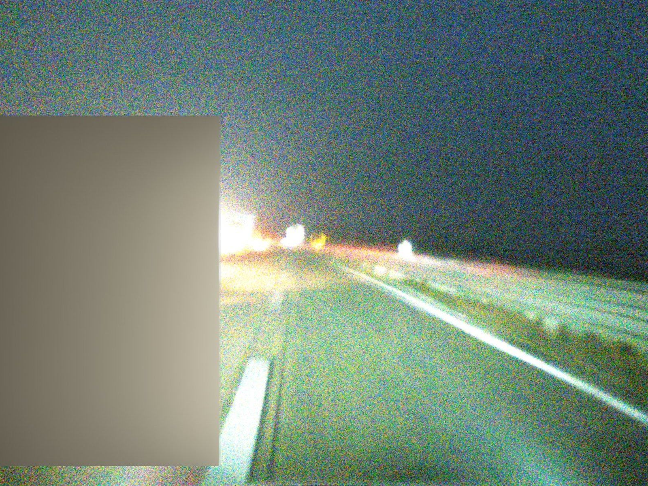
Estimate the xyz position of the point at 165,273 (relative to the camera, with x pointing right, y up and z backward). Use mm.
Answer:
(-2611, -478, -10713)

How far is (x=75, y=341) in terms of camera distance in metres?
9.58

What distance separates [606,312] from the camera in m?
8.93

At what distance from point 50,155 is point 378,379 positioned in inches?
1741

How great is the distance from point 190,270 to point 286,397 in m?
7.26

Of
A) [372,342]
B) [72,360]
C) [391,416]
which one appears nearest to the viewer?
[391,416]

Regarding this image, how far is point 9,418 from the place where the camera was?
5.52 m

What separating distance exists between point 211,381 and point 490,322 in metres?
7.00

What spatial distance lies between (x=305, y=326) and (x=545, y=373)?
4.76 meters

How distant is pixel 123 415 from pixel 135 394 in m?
0.72

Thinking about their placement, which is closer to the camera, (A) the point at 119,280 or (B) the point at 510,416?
(B) the point at 510,416

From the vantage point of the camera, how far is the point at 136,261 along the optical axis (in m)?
9.79

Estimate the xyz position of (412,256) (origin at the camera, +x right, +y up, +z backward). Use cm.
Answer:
(334, -48, -2472)

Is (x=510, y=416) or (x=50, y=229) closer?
(x=510, y=416)

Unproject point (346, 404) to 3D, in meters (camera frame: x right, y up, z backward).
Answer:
(0.21, -1.46, -6.23)

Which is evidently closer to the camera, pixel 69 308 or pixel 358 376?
pixel 358 376

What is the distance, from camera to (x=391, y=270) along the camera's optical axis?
95.1 ft

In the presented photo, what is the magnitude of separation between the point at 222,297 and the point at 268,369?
31.5 ft

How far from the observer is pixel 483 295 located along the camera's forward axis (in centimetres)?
1477

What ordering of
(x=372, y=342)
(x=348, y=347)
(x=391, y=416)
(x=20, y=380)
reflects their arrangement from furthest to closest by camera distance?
(x=372, y=342) > (x=348, y=347) > (x=20, y=380) > (x=391, y=416)

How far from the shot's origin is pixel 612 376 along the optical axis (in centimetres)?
767

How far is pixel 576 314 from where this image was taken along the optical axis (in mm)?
9904

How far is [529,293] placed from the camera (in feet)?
38.4
